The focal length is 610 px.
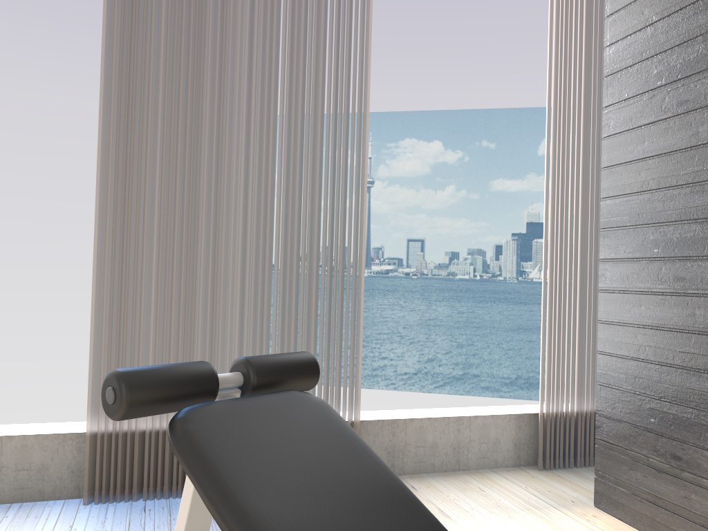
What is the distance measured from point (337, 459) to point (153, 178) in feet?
5.85

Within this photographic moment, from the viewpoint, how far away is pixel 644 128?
2.32 meters

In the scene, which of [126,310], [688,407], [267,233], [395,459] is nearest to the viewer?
[688,407]

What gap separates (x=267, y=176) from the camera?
8.50 ft

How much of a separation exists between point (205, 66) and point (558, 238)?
5.99 feet

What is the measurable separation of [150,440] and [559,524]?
162cm

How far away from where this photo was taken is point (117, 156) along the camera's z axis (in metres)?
2.41

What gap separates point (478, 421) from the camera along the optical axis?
2959mm

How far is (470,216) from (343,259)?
96.7 ft

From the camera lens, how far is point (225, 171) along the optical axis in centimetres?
253

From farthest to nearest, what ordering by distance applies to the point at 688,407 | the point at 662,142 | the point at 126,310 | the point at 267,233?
the point at 267,233 > the point at 126,310 > the point at 662,142 > the point at 688,407

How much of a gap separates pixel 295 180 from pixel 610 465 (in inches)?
68.0

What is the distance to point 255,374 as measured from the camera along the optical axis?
3.74 ft

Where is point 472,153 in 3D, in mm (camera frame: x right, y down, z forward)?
(6091, -5771, 31495)

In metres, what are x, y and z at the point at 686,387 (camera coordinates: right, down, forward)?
(1.14, 0.42, 2.10)

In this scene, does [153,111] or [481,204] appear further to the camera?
[481,204]

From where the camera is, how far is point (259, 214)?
261 centimetres

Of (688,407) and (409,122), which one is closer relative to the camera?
(688,407)

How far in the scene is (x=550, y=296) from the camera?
300cm

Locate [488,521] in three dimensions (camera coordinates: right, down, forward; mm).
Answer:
(509, 970, 2321)

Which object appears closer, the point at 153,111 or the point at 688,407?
the point at 688,407

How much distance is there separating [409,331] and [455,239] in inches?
210

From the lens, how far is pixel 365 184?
8.96 ft
